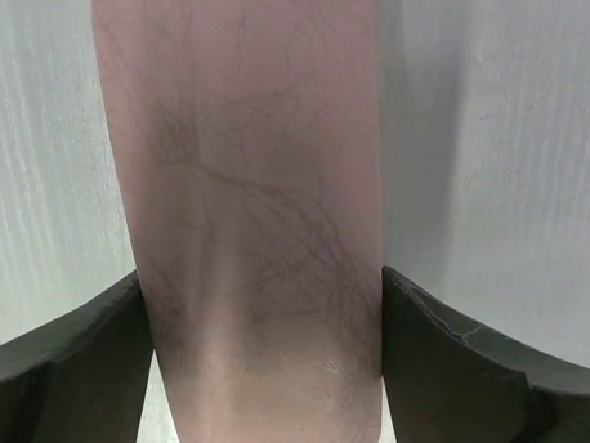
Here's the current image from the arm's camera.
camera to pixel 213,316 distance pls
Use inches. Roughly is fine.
about 5 inches
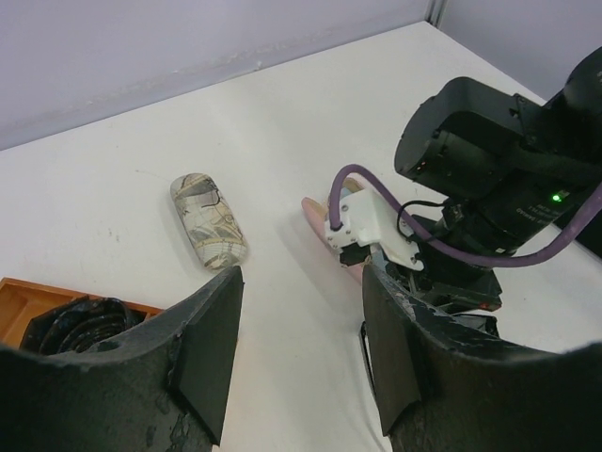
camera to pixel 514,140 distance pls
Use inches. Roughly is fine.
about 8 inches
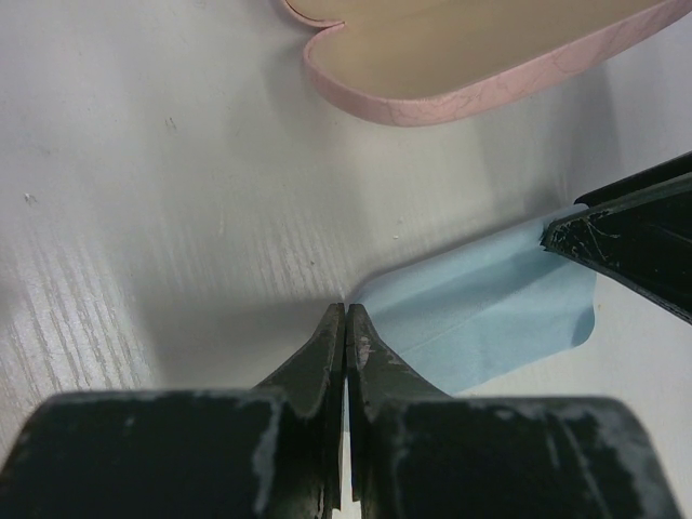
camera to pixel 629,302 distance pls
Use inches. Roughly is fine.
about 9 inches
